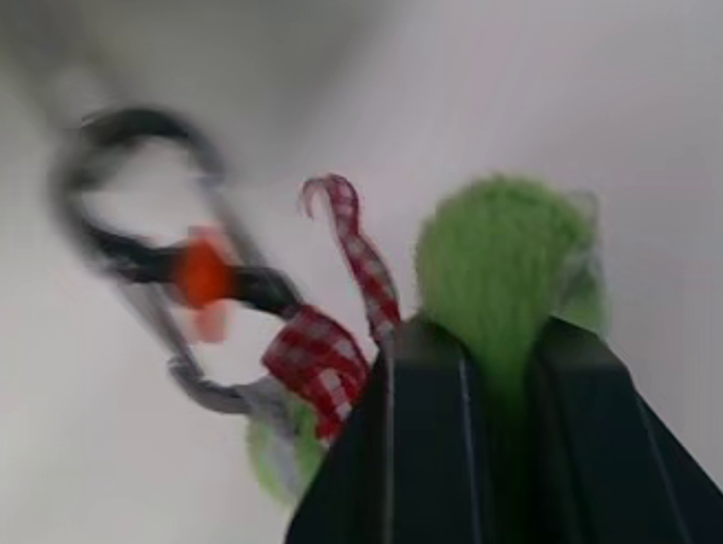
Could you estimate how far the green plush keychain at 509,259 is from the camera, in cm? 8.5cm
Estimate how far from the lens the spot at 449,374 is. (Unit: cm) 7.6cm
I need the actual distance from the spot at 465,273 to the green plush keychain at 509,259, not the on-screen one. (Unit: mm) 5mm
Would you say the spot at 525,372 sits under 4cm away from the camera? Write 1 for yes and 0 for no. 0
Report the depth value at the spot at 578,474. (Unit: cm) 6.6cm
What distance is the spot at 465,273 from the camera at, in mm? 85mm
